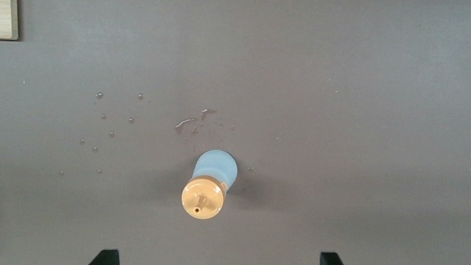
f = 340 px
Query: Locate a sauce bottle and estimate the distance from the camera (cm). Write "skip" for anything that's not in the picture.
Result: 210,186, 42.3 cm
